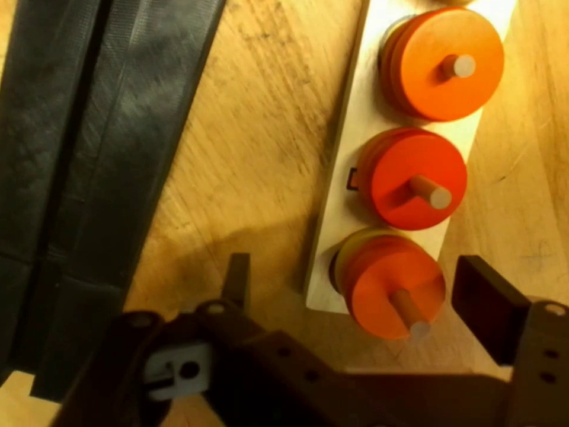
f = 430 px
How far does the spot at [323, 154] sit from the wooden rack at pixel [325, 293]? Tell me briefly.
Around 59 millimetres, point to point.
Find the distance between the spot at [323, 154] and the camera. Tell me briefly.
Looks like 182 millimetres.
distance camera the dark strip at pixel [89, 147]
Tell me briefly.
The dark strip at pixel [89, 147] sits about 170 millimetres away.
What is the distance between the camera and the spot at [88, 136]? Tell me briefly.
The camera is 168 millimetres from the spot at [88, 136].
